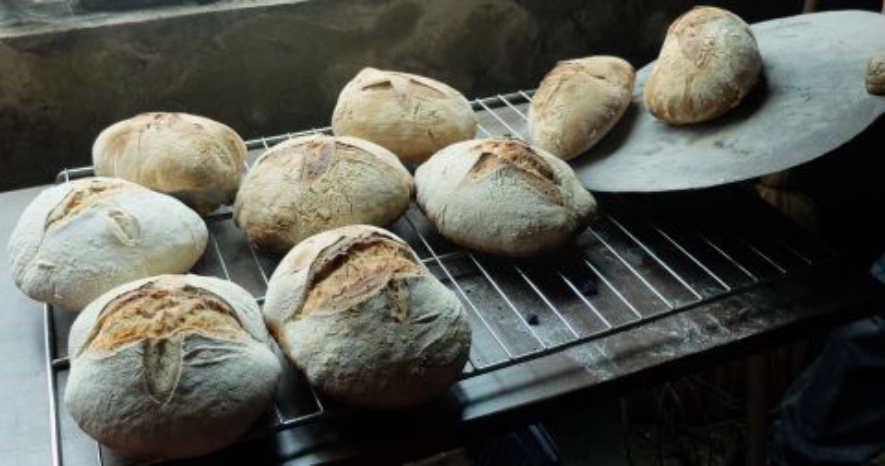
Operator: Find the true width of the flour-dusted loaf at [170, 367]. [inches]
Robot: about 8.1 in
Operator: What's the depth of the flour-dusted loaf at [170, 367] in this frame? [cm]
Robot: about 132.8 cm
